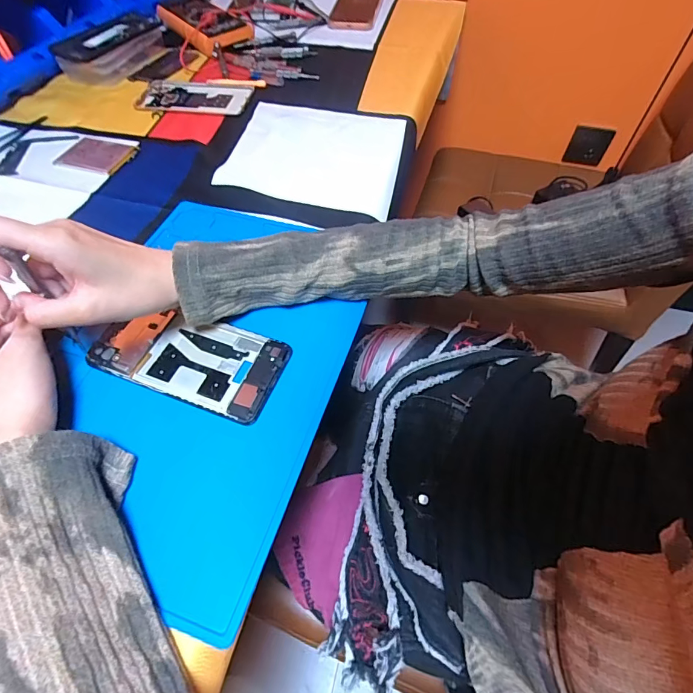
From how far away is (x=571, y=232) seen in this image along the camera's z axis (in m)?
0.288

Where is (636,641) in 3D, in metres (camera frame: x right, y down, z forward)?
(0.130, 0.130, 0.193)

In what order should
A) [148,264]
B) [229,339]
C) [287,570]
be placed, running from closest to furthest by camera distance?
[148,264]
[229,339]
[287,570]

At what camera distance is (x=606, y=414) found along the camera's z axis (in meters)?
0.274

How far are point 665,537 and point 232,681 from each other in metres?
0.935

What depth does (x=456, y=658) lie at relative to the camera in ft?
1.128

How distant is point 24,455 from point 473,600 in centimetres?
31.8

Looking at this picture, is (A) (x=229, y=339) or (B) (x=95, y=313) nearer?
(B) (x=95, y=313)

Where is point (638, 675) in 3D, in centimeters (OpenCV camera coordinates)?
(12.7, 14.1, 18.9)

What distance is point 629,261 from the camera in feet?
0.892

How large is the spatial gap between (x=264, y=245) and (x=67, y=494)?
0.665 feet

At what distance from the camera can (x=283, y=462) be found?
0.336 m

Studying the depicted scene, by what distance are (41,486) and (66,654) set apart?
0.284ft

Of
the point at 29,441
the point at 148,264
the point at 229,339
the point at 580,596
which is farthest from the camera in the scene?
the point at 229,339

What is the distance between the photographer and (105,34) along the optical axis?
58.4 centimetres

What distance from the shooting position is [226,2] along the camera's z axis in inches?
30.64

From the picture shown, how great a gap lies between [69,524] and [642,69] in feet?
5.322

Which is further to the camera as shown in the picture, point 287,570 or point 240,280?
point 287,570

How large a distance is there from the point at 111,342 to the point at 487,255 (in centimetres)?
31.4

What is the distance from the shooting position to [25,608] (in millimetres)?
211

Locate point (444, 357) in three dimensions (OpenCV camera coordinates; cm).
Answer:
(10.2, 1.0, 43.0)

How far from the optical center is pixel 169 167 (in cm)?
47.4

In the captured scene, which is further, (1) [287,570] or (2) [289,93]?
(2) [289,93]
